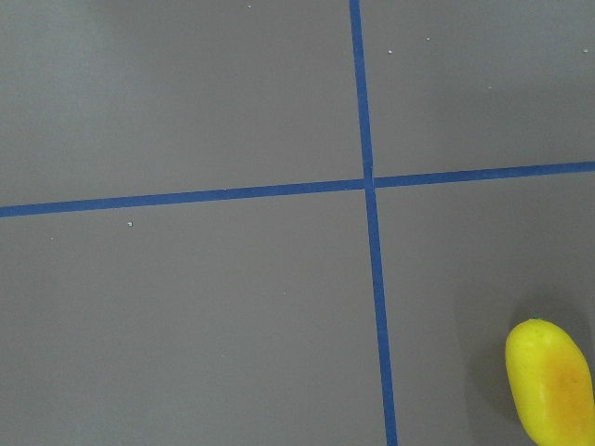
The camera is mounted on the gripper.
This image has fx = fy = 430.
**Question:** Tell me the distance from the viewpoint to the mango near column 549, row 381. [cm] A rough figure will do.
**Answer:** Roughly 34 centimeters

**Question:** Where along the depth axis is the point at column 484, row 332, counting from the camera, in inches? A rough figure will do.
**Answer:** Roughly 15 inches

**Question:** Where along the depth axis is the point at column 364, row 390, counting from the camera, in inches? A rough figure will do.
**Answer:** Roughly 15 inches

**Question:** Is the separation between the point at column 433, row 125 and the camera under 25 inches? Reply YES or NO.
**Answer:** YES

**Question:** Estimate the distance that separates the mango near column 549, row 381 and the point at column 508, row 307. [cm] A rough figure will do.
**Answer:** Roughly 7 centimeters

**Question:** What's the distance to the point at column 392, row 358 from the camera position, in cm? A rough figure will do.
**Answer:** Roughly 39 centimeters

